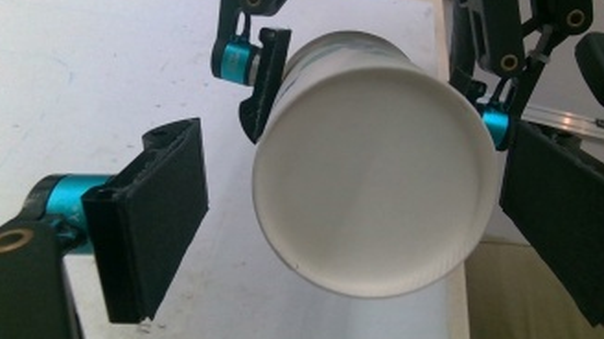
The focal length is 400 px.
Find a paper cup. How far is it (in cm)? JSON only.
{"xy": [376, 161], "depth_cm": 8.8}
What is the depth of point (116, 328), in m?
0.21
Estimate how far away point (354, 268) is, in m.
0.10
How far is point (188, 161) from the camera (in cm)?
9.3
